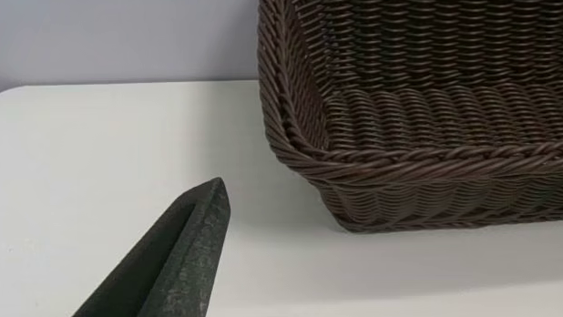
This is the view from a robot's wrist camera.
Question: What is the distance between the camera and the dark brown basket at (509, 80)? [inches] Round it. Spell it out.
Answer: Eighteen inches

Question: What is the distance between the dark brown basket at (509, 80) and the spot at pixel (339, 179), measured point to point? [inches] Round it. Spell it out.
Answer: Nine inches

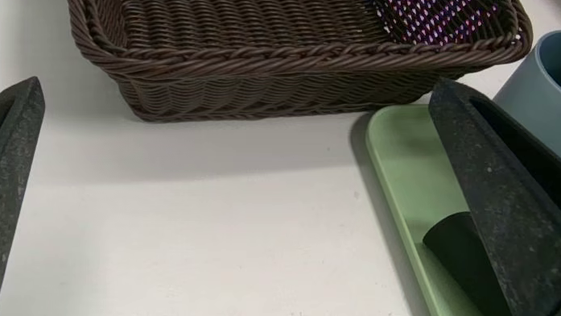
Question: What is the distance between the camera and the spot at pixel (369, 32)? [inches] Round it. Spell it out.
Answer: Eighteen inches

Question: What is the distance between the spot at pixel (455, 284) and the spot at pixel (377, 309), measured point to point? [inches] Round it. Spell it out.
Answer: Two inches

